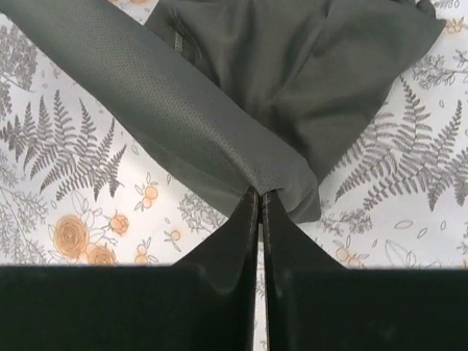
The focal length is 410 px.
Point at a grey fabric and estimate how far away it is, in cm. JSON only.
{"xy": [187, 123], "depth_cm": 15.5}
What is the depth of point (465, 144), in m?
0.278
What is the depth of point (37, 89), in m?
0.400
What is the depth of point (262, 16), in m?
0.311
